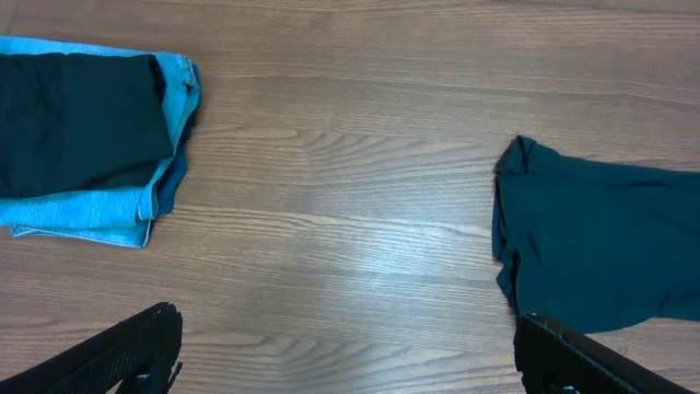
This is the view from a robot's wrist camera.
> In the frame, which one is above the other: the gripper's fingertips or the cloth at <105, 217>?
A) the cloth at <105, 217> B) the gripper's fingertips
A
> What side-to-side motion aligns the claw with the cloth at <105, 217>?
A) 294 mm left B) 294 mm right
A
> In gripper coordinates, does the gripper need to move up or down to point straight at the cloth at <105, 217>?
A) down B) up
A
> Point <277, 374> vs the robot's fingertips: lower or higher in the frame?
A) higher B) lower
B
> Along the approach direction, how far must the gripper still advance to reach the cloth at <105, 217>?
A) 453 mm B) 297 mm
B
